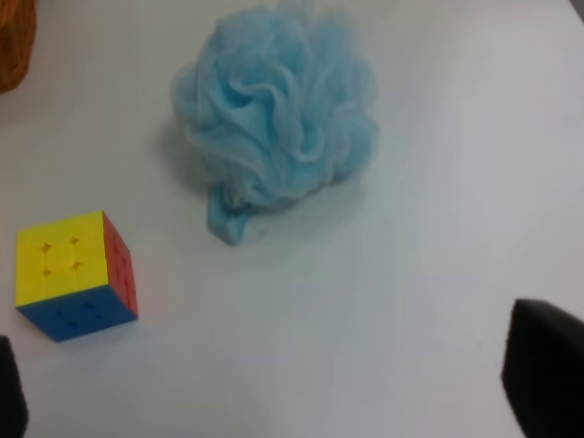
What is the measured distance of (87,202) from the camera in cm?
35.5

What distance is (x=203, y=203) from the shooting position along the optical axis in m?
0.349

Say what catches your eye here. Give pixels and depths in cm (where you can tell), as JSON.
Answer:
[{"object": "puzzle cube", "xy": [71, 274], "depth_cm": 27.6}, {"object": "light-blue pouf", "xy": [282, 112]}, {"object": "basket", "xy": [0, 41]}]

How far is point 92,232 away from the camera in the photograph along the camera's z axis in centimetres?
28.8

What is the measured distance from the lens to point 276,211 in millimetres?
342

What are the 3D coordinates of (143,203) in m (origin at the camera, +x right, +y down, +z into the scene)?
(-0.090, -0.010, 0.352)

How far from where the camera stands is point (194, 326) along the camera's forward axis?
30.6 cm

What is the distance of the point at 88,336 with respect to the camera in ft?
1.007

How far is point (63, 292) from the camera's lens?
271 mm

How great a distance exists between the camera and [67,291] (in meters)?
0.271

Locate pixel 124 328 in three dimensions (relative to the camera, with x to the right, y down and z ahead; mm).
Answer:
(-88, 58, 308)
